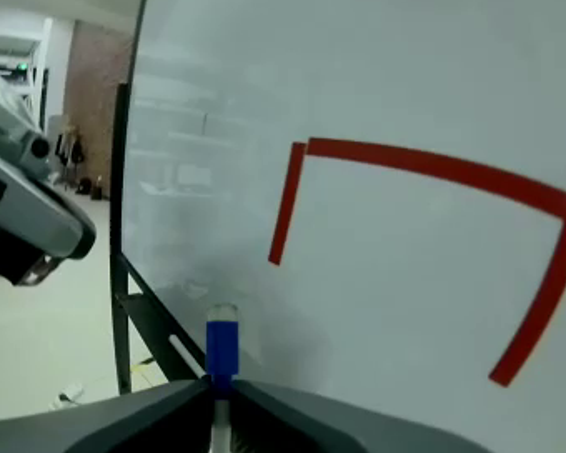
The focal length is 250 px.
Estimate the distance between the camera and the point at (67, 272). Answer in inches. Tell me briefly. Answer: About 56.3 inches.
Estimate the distance between the camera and the point at (247, 72). Answer in inches. Tell me briefly. Answer: About 7.1 inches.
Kindly provide the distance between the point at (228, 105) and the point at (247, 72). Answer in inches. Tell me briefly. Answer: Just about 1.2 inches.
What distance is the point at (228, 105) from the camera at in inches? Tell me briefly. Answer: Depth: 7.7 inches.
What distance is the point at (275, 104) from the camera at in inches? Tell me briefly. Answer: 6.6 inches.
What's the distance to the point at (32, 89) from the camera position in inches? Tell me briefly. Answer: About 41.8 inches from the camera.
The point at (187, 252) or the point at (117, 417), which one's closer? Answer in a sentence. Answer: That would be the point at (117, 417).
